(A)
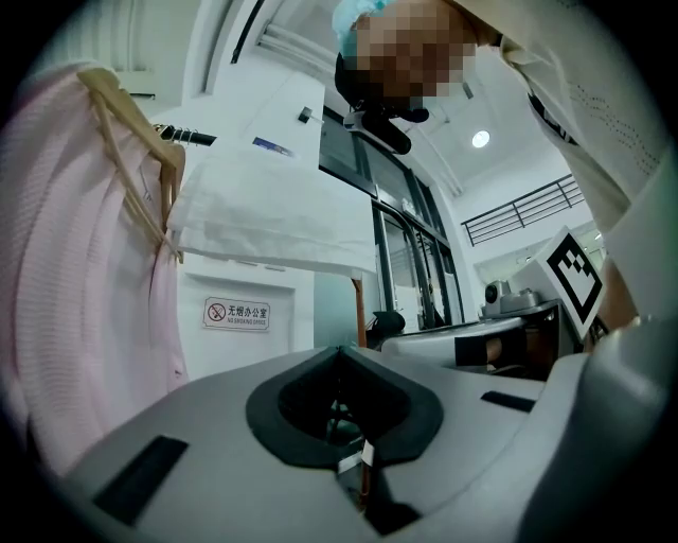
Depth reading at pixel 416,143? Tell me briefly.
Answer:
Its depth is about 2.98 m.
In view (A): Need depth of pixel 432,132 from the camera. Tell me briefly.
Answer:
The depth is 2.87 m.
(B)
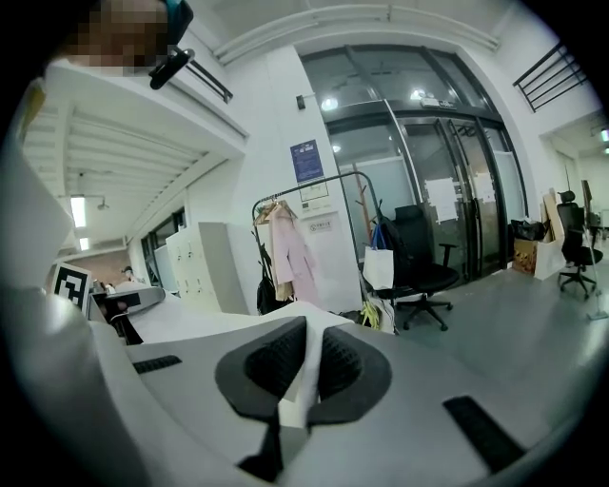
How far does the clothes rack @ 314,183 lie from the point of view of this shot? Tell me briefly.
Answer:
It's 1.10 m away.
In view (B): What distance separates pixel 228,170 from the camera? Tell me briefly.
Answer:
It's 1.72 m away.
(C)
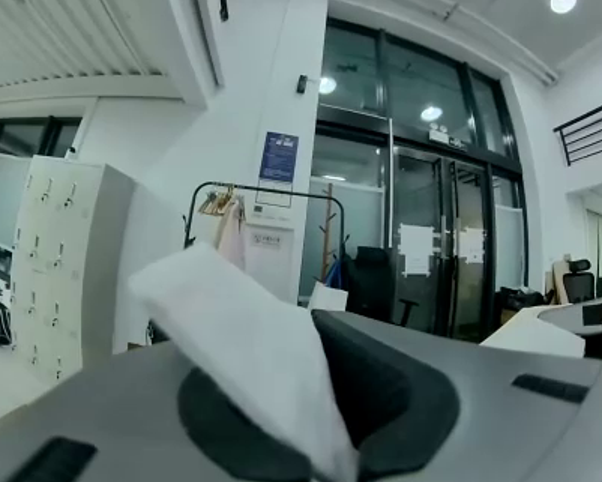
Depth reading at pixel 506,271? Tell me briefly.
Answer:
Roughly 2.71 m from the viewpoint.
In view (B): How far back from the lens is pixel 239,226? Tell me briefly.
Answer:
Roughly 1.78 m from the viewpoint.
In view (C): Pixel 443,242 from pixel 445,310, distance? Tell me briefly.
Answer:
Estimated: 0.83 m.
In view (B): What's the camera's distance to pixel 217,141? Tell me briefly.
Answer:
1.21 m or so.
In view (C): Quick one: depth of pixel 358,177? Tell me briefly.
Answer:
Pixel 358,177 sits about 2.46 m away.
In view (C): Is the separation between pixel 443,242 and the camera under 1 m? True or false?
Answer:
False
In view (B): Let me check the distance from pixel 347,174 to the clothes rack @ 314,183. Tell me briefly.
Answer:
It's about 0.27 m.
